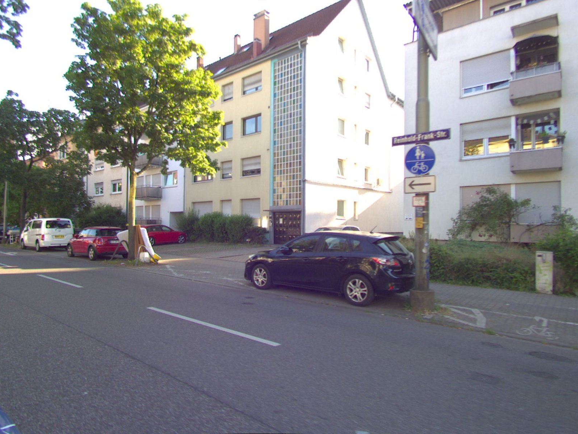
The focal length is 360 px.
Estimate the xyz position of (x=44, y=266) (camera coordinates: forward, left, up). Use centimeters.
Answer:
(1245, 882, -173)

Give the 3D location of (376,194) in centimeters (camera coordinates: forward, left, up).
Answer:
(2902, -688, 177)

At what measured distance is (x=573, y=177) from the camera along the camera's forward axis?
14.6 metres

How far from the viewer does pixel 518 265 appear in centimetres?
971

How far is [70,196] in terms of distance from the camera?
21.2 m

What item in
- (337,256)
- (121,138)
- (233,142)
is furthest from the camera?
(233,142)

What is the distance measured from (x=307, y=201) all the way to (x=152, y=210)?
17020 millimetres

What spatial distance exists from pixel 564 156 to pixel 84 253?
782 inches

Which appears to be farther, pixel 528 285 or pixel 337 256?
pixel 528 285

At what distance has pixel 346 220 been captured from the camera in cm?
2511

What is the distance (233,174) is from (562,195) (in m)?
17.9

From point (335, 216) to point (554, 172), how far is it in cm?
1184

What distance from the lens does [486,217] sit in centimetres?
1600

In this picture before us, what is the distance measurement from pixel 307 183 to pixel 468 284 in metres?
12.7

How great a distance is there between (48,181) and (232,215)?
11315 millimetres

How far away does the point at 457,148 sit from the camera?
55.9 ft

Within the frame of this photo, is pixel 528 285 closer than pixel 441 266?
Yes

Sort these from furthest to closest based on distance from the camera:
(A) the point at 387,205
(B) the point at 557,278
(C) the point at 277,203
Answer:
(A) the point at 387,205, (C) the point at 277,203, (B) the point at 557,278

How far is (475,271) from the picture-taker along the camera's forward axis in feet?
32.6

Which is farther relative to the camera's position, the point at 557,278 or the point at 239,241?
the point at 239,241

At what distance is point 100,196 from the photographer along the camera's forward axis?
38149 mm

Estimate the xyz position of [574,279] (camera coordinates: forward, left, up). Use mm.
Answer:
(8763, -6532, -1401)

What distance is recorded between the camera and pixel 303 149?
70.2 ft
